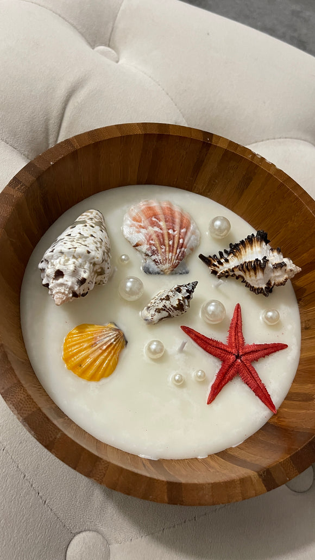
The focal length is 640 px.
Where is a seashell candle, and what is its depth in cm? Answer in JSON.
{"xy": [159, 346], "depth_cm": 39.9}
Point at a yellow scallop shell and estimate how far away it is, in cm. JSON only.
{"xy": [93, 350], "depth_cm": 39.0}
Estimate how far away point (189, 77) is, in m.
0.497
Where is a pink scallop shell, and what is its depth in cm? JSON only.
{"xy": [161, 234], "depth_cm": 42.6}
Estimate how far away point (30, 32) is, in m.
0.471
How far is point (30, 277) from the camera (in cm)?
40.9
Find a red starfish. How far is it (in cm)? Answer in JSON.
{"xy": [237, 358], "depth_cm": 40.7}
